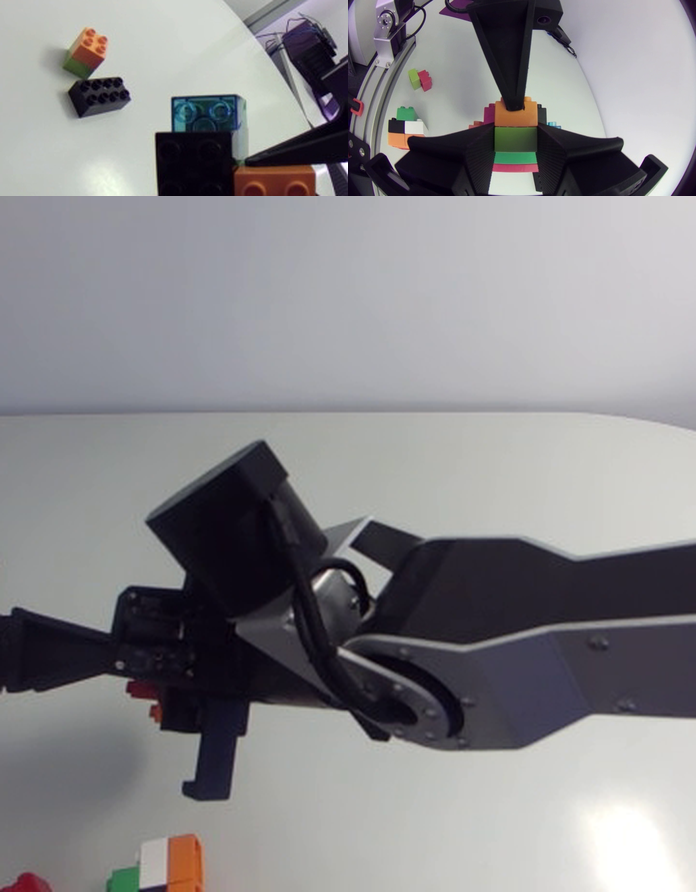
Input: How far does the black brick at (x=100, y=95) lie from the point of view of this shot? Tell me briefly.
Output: Looks like 0.289 metres.
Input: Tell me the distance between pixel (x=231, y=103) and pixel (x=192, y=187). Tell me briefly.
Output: Estimated: 0.042 metres.
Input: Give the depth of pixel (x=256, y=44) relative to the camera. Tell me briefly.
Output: Its depth is about 1.007 metres.
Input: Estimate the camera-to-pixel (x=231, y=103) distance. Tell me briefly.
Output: 0.129 metres from the camera.
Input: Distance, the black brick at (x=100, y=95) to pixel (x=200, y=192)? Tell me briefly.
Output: Somewhere around 0.205 metres.
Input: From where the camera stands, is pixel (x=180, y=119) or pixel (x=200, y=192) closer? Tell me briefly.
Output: Pixel (x=200, y=192) is the nearer one.
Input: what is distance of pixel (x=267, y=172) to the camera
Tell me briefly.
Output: Pixel (x=267, y=172) sits about 0.101 metres away.
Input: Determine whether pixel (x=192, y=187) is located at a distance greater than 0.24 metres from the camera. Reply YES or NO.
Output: NO
